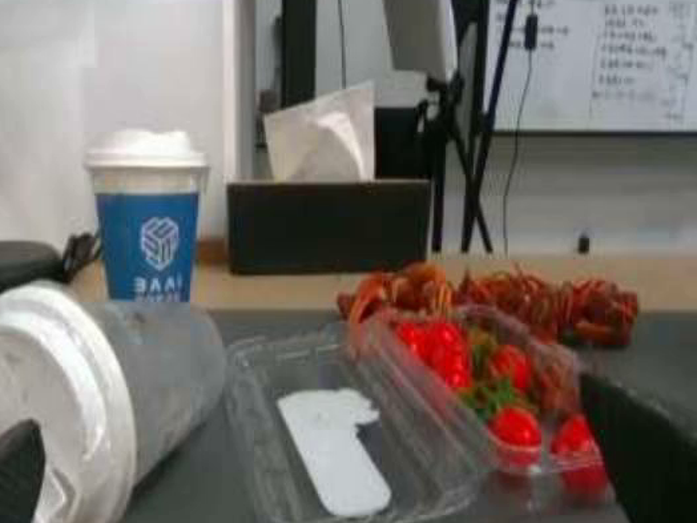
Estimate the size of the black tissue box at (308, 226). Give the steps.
Real size ≈ 22.3 cm
Endpoints: (227, 227), (427, 226)
Apparent size = √((427 − 227)² + (227 − 226)²) = 200 px
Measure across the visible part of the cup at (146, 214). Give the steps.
Real size ≈ 6.9 cm
Endpoints: (98, 213), (196, 216)
Apparent size = √((196 − 98)² + (216 − 213)²) = 98 px
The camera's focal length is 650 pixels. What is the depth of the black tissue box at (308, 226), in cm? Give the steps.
Depth = focal length × real size ÷ apparent size = 650 × 22.3 ÷ 200 = 72.5 cm
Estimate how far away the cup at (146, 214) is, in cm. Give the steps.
Depth = focal length × real size ÷ apparent size = 650 × 6.9 ÷ 98 = 45.8 cm
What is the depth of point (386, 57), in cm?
240.1
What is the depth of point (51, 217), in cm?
83.7
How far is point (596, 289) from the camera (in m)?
0.543
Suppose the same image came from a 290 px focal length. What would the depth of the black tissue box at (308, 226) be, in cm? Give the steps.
Depth = focal length × real size ÷ apparent size = 290 × 22.3 ÷ 200 = 32.3 cm
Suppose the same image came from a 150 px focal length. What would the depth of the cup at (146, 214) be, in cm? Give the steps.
Depth = focal length × real size ÷ apparent size = 150 × 6.9 ÷ 98 = 10.6 cm
